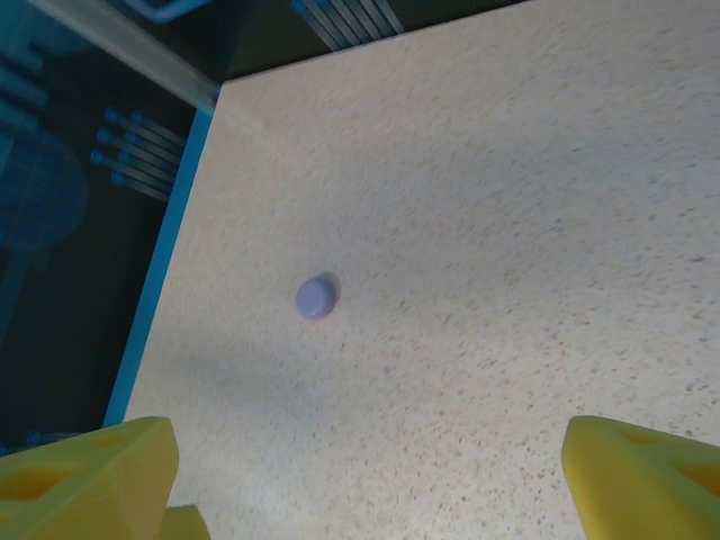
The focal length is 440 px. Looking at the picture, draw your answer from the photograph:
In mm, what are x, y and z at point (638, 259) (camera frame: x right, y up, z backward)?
(225, 12, -355)

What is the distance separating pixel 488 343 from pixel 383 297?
0.128 m

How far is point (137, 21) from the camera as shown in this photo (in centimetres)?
68.2

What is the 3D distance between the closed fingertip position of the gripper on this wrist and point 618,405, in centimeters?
32.1

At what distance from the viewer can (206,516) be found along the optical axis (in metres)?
0.547

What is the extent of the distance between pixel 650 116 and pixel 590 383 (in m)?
0.235

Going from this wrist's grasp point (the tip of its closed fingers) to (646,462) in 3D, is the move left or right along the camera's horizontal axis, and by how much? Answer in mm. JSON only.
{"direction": "right", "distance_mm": 43}

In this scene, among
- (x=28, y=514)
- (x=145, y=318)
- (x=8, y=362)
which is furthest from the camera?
(x=145, y=318)

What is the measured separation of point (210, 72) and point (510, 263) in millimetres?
645

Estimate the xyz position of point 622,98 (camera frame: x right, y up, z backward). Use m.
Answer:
(0.236, 0.159, -0.394)

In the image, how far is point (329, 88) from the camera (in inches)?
24.57

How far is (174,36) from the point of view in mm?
697

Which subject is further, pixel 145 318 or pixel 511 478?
pixel 145 318

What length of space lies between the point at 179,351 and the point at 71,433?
0.251 metres

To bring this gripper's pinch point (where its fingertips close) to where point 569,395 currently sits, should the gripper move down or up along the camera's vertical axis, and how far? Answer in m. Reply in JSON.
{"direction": "down", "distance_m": 0.064}

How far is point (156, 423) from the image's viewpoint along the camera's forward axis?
0.087 m

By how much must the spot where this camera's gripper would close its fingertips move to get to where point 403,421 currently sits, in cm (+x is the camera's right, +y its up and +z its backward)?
(4.0, -11.0, -34.0)

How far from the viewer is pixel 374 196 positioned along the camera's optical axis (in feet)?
1.727

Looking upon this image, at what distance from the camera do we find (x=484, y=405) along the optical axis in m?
0.394

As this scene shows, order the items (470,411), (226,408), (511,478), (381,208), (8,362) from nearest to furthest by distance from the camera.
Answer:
(511,478) < (470,411) < (381,208) < (226,408) < (8,362)

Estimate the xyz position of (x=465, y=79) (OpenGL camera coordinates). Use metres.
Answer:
(0.117, 0.221, -0.496)

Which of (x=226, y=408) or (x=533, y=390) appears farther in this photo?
(x=226, y=408)

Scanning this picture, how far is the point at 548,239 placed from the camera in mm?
400

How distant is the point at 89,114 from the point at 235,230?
306mm

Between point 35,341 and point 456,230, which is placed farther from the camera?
point 35,341

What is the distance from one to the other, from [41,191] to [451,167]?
23.55 inches

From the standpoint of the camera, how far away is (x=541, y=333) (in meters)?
0.382
